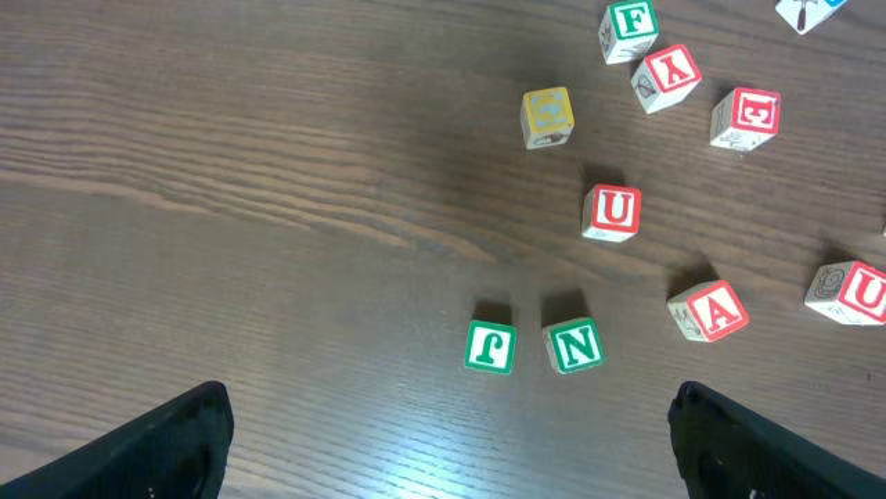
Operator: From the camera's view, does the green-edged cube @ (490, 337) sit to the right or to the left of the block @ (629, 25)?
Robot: left
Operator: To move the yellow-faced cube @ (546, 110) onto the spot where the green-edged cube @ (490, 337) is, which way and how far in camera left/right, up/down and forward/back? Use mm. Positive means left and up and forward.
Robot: 40, -151, -22
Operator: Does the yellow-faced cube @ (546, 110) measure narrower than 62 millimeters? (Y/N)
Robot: Y
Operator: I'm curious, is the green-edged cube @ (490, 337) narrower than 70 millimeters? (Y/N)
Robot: Y
